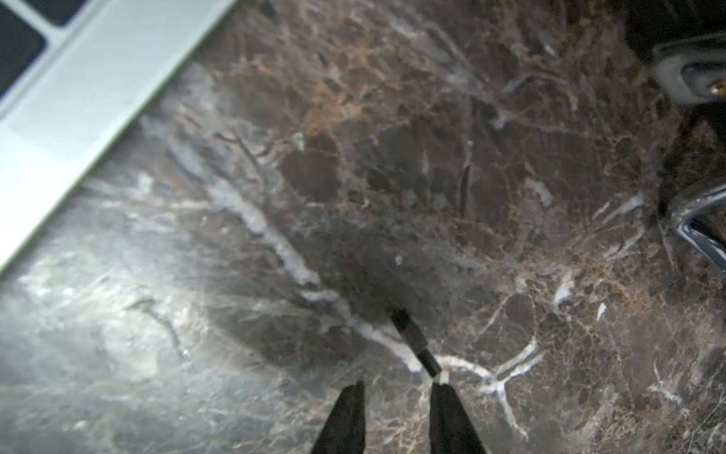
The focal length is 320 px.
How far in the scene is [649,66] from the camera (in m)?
0.105

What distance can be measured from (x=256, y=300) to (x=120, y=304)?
32 millimetres

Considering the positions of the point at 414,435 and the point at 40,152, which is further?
the point at 414,435

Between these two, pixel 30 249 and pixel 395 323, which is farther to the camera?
pixel 395 323

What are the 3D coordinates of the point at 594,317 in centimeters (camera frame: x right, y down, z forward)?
(11.0, 4.0, 14.0)

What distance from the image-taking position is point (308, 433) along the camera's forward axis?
0.382ft

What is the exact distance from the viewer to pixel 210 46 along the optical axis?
0.074 metres

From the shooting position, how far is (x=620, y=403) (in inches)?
6.72

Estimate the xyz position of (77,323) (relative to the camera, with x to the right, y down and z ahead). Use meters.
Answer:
(-0.069, 0.022, 0.086)

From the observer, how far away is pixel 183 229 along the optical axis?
0.085 meters

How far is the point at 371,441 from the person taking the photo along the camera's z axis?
0.414ft

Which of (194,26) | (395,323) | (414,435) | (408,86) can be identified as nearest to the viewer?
(194,26)

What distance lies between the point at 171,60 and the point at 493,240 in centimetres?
10.3

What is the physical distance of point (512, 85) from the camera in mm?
94

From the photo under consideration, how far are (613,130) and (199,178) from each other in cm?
13.9

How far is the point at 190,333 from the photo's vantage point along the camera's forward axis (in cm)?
9.4

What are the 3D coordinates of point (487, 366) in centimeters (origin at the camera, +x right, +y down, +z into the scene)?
(5.3, 5.5, 13.1)

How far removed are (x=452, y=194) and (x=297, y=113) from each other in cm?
5.3

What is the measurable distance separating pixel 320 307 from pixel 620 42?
0.131 meters

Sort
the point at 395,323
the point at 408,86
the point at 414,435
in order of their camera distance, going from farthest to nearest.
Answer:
1. the point at 414,435
2. the point at 395,323
3. the point at 408,86

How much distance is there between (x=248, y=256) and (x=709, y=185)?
0.174m

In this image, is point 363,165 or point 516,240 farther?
point 516,240

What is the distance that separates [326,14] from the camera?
0.077 meters
